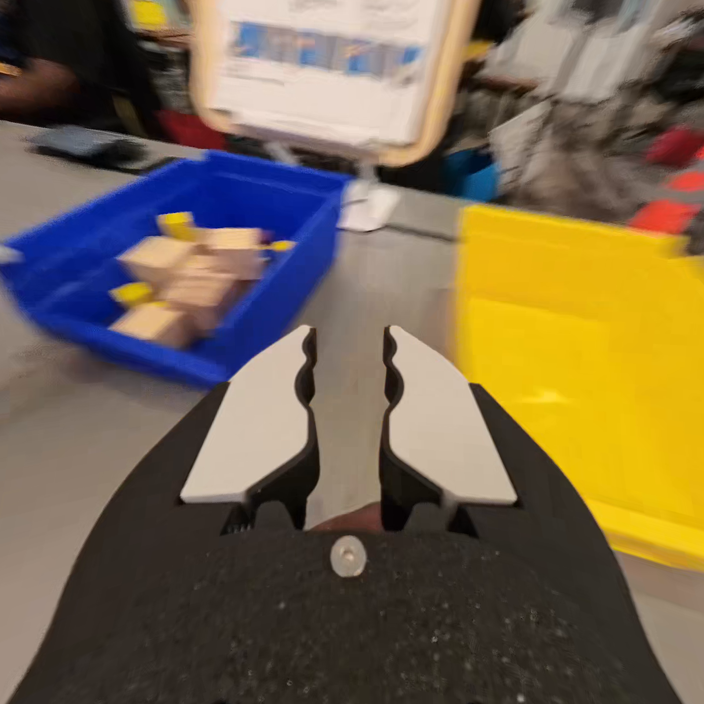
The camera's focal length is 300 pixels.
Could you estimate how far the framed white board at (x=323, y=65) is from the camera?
0.367 metres
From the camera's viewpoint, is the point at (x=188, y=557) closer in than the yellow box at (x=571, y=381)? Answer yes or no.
Yes
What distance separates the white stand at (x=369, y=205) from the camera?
0.537 metres
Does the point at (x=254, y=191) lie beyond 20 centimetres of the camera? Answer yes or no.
Yes
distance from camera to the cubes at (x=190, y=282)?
0.292 metres
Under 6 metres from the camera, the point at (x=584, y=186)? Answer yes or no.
Yes
